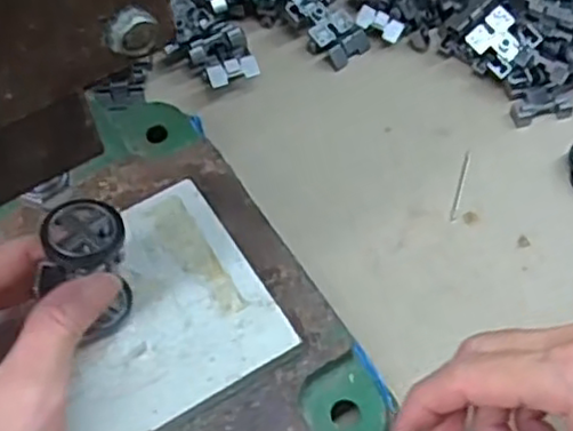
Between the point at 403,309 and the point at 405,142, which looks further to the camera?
the point at 405,142

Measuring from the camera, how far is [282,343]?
11.87 inches

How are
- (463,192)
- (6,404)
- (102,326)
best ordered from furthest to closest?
1. (463,192)
2. (102,326)
3. (6,404)

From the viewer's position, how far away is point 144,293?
31.4cm

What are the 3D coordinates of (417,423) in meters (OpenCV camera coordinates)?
(0.048, 0.077, 0.282)

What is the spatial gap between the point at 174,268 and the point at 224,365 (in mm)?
48

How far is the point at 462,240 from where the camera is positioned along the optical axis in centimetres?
38.3

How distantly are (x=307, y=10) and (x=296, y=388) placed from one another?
0.783ft

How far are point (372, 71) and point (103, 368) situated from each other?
234mm

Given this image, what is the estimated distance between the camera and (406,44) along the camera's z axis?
449mm

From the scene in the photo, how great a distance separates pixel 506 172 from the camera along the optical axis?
0.401 metres

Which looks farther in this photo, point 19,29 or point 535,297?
point 535,297

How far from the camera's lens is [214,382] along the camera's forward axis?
293 mm

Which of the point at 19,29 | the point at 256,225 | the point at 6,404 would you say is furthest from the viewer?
the point at 256,225

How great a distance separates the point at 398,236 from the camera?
1.268ft

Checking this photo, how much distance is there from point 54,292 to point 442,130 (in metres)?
0.230

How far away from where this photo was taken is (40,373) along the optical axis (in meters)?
0.254

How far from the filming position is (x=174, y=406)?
0.291 metres

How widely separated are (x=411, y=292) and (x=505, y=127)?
11.4 centimetres

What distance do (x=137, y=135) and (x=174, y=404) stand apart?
0.496 ft

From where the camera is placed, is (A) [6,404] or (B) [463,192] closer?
(A) [6,404]

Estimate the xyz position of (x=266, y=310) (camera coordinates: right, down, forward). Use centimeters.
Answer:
(-0.8, 3.8, 30.9)

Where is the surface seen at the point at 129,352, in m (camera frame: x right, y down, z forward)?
(-0.061, 0.053, 0.302)
